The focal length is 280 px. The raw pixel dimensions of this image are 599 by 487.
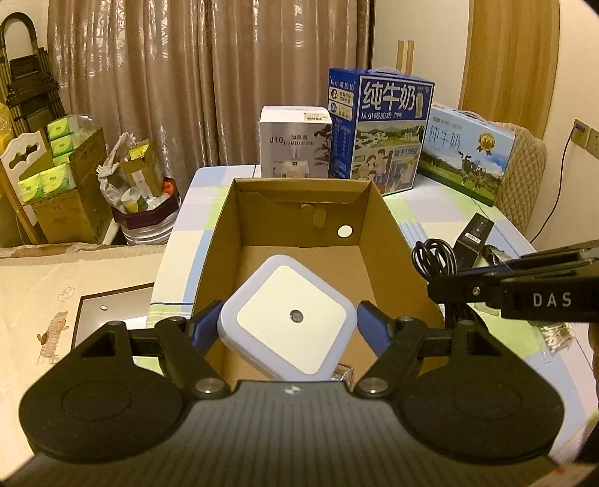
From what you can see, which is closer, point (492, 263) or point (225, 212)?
point (225, 212)

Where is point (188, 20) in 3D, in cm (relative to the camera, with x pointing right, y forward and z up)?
(-52.6, 103.1, 109.8)

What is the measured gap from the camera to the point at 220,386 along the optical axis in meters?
0.059

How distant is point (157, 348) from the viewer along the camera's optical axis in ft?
0.275

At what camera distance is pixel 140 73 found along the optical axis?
1.184 meters

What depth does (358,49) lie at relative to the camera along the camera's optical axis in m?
1.210

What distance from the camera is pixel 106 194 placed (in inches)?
35.23

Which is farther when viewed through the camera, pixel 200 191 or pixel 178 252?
pixel 200 191

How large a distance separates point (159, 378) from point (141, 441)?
0.021 meters

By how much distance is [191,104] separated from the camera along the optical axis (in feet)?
4.416

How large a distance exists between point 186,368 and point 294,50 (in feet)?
5.094

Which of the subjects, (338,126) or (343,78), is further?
(338,126)

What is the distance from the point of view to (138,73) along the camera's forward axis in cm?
117.7

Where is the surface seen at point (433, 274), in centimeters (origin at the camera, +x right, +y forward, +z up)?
(9.7, 17.3, -2.6)

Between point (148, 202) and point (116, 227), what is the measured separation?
0.783 ft

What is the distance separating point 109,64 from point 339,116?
4.800 feet

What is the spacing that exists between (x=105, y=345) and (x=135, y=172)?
1046mm

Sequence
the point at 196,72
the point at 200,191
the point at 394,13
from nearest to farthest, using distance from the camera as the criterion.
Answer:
the point at 200,191, the point at 394,13, the point at 196,72

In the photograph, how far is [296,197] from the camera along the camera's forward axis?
1.375ft

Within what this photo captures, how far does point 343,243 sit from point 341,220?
4.8 centimetres

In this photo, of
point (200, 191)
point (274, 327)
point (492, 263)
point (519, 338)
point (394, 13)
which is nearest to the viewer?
point (274, 327)

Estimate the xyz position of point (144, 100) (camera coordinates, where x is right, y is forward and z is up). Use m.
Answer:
(-0.844, 1.293, 0.776)

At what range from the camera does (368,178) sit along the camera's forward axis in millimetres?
570
